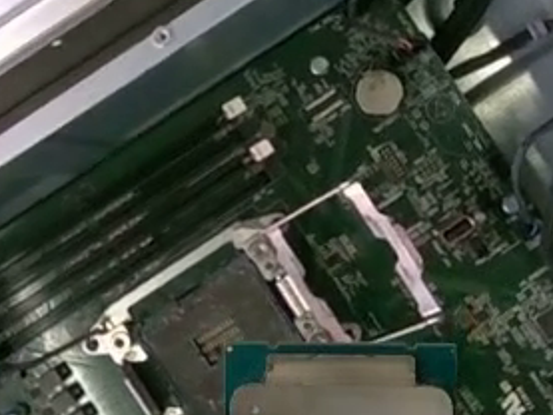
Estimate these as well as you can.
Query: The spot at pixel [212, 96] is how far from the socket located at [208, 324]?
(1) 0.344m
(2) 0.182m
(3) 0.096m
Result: 3
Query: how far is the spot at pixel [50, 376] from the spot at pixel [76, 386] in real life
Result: 0.012m.
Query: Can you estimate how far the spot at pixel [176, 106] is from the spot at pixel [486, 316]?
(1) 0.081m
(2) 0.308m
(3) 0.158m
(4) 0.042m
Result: 3
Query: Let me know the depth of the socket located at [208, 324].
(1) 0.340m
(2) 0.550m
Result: 1
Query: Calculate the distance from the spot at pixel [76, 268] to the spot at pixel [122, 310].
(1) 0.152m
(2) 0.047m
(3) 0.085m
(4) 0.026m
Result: 4
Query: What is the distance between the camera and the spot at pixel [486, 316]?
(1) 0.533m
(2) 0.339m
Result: 2
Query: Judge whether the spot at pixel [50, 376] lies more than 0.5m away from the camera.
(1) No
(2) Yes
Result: 1
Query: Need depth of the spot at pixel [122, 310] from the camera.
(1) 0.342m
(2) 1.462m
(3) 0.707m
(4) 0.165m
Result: 1
